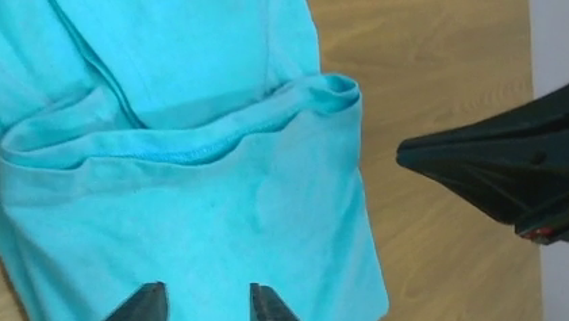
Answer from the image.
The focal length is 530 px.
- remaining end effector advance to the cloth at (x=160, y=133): 115 mm
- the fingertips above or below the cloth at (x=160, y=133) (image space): below
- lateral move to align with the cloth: 26 mm to the left
